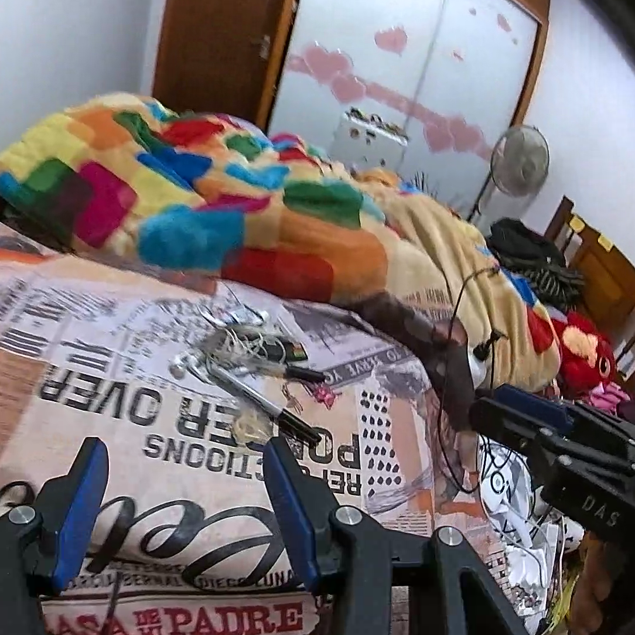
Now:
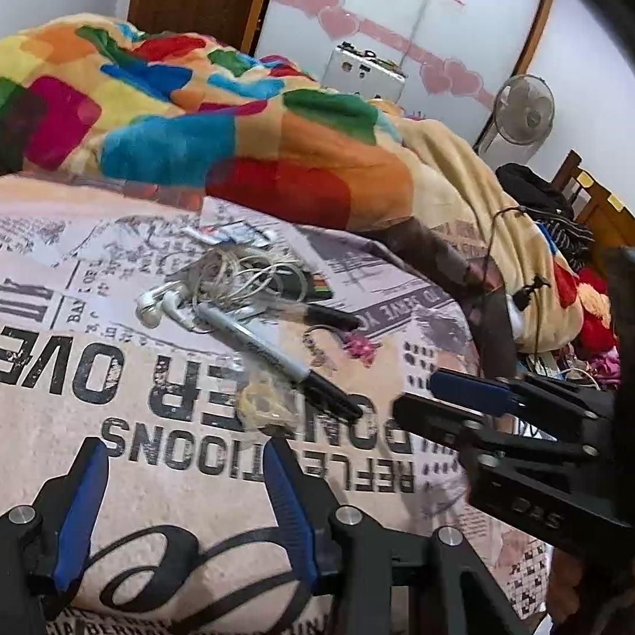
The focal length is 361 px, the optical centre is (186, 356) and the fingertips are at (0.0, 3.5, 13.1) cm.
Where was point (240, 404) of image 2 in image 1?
[235, 429]
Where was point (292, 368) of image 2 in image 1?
[271, 408]
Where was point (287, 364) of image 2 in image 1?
[268, 406]
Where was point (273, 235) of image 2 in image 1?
[266, 314]
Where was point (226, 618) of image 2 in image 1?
[220, 564]
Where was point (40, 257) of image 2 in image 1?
[100, 325]
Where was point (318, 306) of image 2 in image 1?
[294, 367]
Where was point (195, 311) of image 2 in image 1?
[208, 370]
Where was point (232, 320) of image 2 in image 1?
[233, 376]
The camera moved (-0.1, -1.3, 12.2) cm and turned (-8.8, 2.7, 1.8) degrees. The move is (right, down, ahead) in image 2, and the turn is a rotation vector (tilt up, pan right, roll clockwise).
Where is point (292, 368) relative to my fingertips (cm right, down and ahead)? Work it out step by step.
Same point in image 1: (271, 408)
Lens distortion: small
With the camera's turn undone = (271, 408) rotated by (8.8, -2.7, -1.8) degrees = (253, 350)
Shift in x = 253 - 292 = -39 px
Pixels from centre = 253 - 186 = 67 px
Depth = (focal length * move right - pixels from centre * move ahead) / shift = (361 * (-0.1) - 67 * 12.2) / (-39) = (-36.1 - 817.4) / (-39) = -853.5 / (-39) = 21.9 cm
Right of the camera: about 6.6 cm
Down from the camera: about 0.8 cm
Offset = (right, down, depth) - fingertips = (6.6, 0.8, 21.9) - (0.0, 3.5, 13.1) = (6.6, -2.7, 8.8) cm
If I closed now, would that point be between the fingertips? no
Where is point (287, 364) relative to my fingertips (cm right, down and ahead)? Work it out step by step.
Same point in image 1: (268, 406)
Lens distortion: small
With the camera's turn undone = (268, 406) rotated by (8.8, -2.7, -1.8) degrees = (250, 348)
Shift in x = 250 - 287 = -37 px
Pixels from centre = 250 - 186 = 64 px
Depth = (focal length * move right - pixels from centre * move ahead) / shift = (361 * (-0.1) - 64 * 12.2) / (-37) = (-36.1 - 780.8) / (-37) = -816.9 / (-37) = 22.1 cm
Right of the camera: about 6.4 cm
Down from the camera: about 0.5 cm
Offset = (right, down, depth) - fingertips = (6.4, 0.5, 22.1) - (0.0, 3.5, 13.1) = (6.4, -3.0, 9.0) cm
If I closed now, would that point be between the fingertips? no
